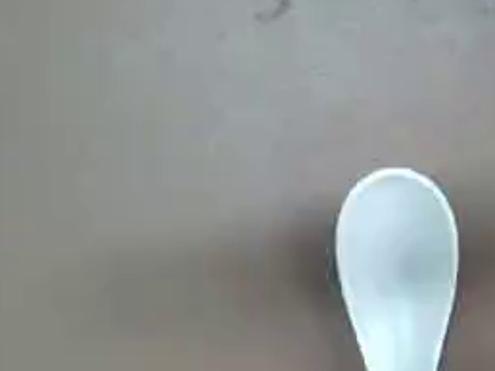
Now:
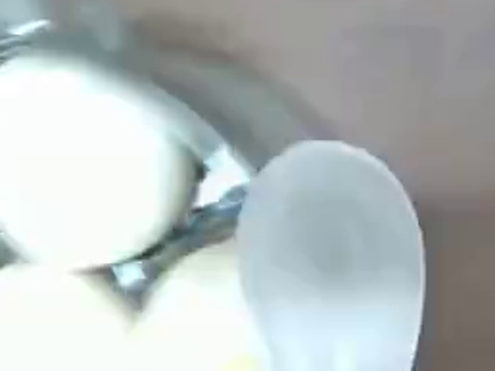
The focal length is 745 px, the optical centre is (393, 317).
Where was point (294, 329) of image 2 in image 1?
moved
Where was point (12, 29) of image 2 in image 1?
out of view
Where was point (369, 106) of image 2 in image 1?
out of view
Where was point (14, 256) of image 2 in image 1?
out of view
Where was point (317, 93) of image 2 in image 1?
out of view
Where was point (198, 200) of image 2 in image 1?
out of view
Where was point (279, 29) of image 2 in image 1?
out of view
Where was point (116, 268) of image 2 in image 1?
out of view
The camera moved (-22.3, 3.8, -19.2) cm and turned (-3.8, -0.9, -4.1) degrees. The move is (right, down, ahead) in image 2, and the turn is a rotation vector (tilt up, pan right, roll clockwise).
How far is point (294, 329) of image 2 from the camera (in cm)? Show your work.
In image 1: it moved, so can't triangulate
Estimated depth ≈ 13.9 cm
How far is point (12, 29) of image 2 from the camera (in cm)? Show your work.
In image 1: out of view, so can't triangulate
Estimated depth ≈ 21.5 cm
